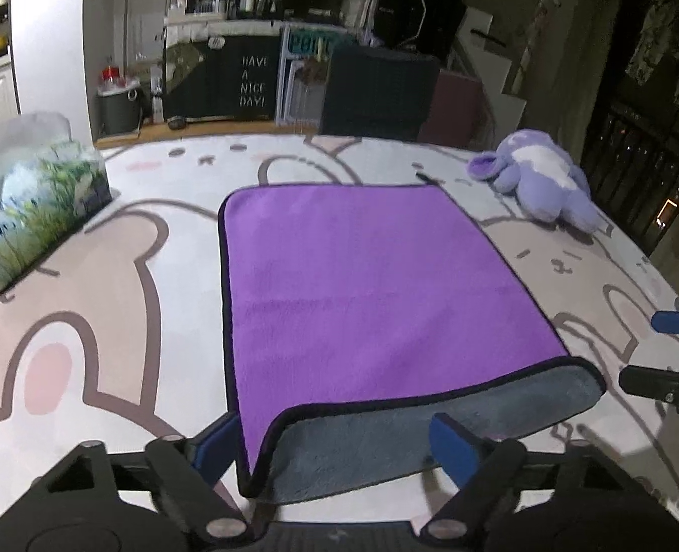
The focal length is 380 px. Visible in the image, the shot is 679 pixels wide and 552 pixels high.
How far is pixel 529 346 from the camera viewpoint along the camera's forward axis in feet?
0.966

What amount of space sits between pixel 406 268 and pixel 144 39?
2.332m

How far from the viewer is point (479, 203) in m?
0.486

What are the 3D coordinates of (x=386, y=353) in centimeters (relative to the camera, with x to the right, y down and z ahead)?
(3.3, 5.5, 26.1)

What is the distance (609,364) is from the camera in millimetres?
300

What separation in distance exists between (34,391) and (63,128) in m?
0.279

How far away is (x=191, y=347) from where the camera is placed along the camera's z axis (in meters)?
0.244

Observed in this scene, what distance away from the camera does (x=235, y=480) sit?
0.592 feet

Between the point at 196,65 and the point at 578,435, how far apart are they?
2.094m

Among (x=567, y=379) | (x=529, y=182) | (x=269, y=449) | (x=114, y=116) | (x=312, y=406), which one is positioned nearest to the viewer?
(x=269, y=449)

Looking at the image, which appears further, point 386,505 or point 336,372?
point 336,372

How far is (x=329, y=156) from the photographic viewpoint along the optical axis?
509 mm

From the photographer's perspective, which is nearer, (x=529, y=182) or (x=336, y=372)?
(x=336, y=372)

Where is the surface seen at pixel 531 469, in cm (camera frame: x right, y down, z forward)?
(5.0, 4.8, 7.7)

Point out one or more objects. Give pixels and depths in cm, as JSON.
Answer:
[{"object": "tabletop", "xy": [87, 276], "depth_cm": 27.7}, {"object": "tissue pack", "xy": [32, 206], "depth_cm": 25.4}, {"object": "towel", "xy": [368, 286], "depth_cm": 31.2}]

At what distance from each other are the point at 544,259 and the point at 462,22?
192.4 cm

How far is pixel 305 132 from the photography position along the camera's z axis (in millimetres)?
1952

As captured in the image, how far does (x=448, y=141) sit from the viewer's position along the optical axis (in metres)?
1.950
